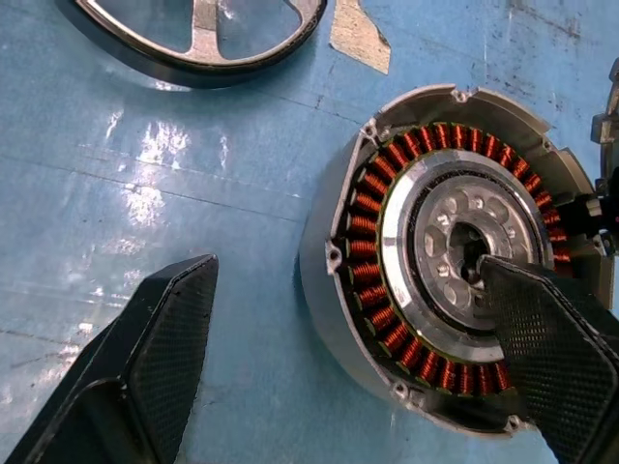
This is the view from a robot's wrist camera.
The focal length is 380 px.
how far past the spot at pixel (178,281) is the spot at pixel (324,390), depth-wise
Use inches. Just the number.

1.4

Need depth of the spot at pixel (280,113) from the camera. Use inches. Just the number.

4.9

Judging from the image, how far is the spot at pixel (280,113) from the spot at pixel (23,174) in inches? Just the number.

2.9

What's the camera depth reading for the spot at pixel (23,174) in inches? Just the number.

3.7

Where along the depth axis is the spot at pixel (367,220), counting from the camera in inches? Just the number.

4.0

